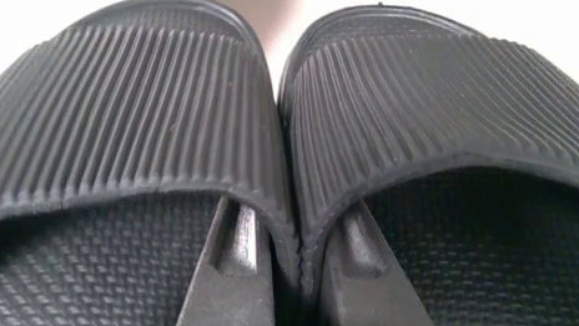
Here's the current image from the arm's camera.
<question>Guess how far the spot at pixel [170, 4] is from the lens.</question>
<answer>From where the picture was taken, the spot at pixel [170, 4] is about 142 mm away.</answer>
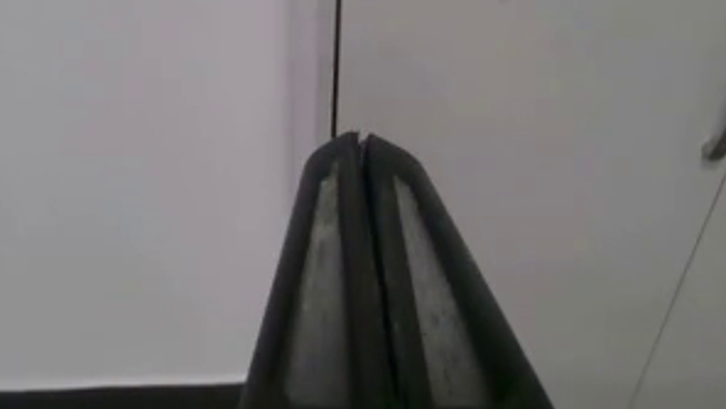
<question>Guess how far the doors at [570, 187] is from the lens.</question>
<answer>From where the picture was taken, the doors at [570, 187] is about 543 mm away.</answer>
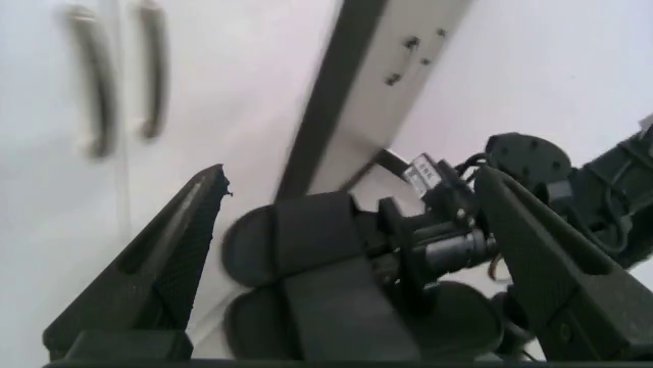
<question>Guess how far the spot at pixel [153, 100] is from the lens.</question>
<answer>From where the picture was taken, the spot at pixel [153, 100] is about 289 mm away.</answer>
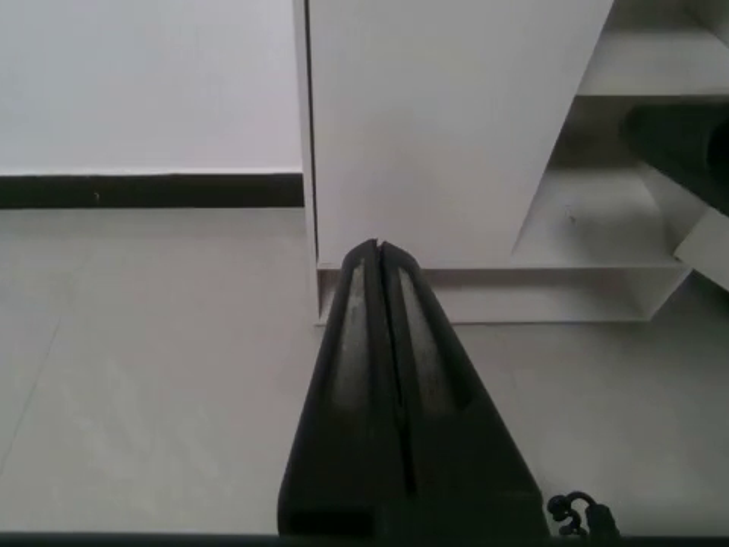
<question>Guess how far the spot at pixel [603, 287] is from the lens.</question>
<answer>From where the picture was taken, the spot at pixel [603, 287] is about 837 mm away.</answer>
